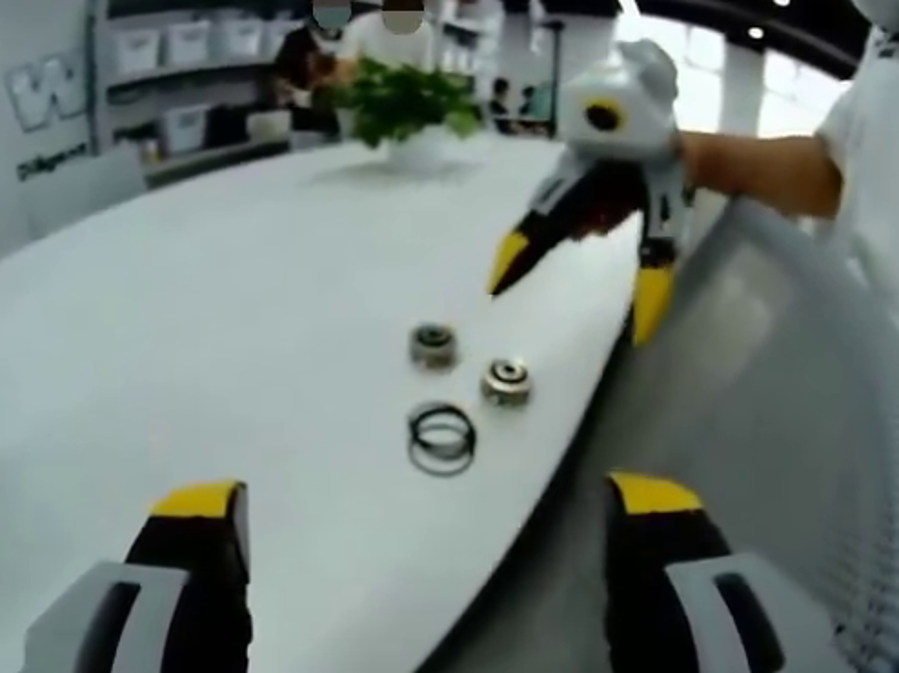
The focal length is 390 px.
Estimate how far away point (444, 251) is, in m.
0.522
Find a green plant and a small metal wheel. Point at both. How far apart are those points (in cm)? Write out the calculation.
Green plant: pixel (393, 102), depth ≈ 81.1 cm
Small metal wheel: pixel (506, 384), depth ≈ 27.9 cm
Gap across the image ≈ 54.3 cm
Depth gap = 81.1 − 27.9 = 53.2 cm
Straight-line distance = √(gap across the image² + depth gap²) = √(54.3² + 53.2²) = 76.0 cm
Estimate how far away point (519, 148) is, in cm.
143.1
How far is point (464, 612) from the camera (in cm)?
15.5
